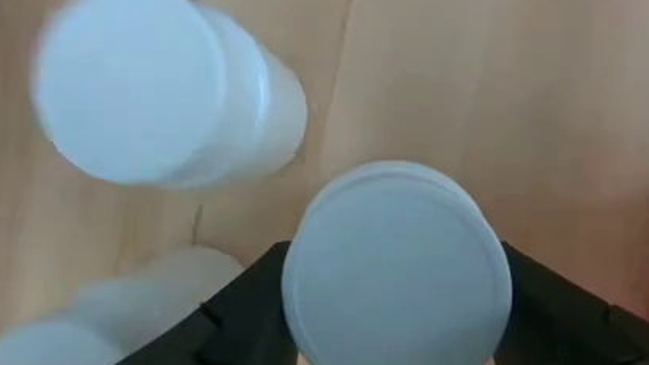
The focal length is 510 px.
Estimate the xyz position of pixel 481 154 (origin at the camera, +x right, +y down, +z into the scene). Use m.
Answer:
(0.047, -0.008, 0.150)

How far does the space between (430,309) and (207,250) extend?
0.09 m

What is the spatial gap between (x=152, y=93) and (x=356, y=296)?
0.05m

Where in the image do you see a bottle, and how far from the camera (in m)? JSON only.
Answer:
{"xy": [399, 282], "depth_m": 0.087}

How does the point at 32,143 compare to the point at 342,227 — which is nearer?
the point at 342,227

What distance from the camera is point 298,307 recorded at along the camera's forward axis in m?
0.08

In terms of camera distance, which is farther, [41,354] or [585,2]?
[585,2]

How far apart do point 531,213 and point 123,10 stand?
0.390 feet

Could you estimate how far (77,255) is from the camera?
169 millimetres

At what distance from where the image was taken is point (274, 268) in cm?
9.1

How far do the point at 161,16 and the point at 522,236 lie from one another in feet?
0.38

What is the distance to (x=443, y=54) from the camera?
15.1 centimetres

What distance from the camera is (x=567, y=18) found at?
145mm

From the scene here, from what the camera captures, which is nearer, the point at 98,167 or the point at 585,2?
the point at 98,167

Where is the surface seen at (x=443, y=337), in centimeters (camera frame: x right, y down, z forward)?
(2.0, 2.6, 8.5)

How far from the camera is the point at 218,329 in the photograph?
0.225 feet

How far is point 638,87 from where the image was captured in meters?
0.14

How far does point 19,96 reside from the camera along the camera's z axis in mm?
170
